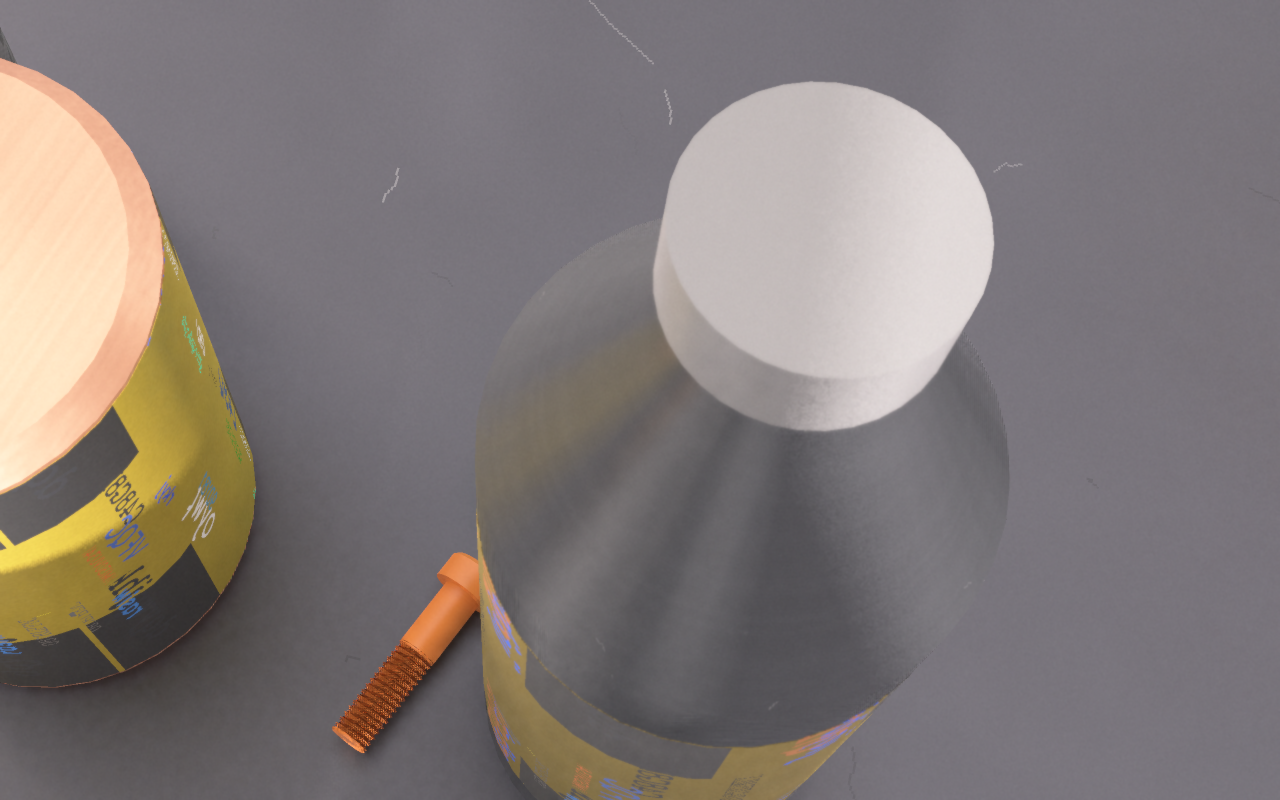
### The bolt at [414, 652]: more than 0.64 m from the lens or not?
No

### Find the depth of the spot at pixel [533, 747]. (Unit: m)
0.276 m

### Estimate the camera's range to the spot at pixel [981, 77]. (Unit: m)
0.397 m

### The spot at pixel [568, 589] or the spot at pixel [29, 702]: which one is farther away from the camera?
The spot at pixel [29, 702]

### Between the bottle at [739, 467] and the bolt at [414, 652], how far is it, in m?
0.168 m

### For my depth test, please say which of the spot at pixel [56, 357] and the bottle at [739, 467] is the farther object.
The spot at pixel [56, 357]

### depth of the spot at pixel [1083, 421]
(Unit: m)
0.368 m

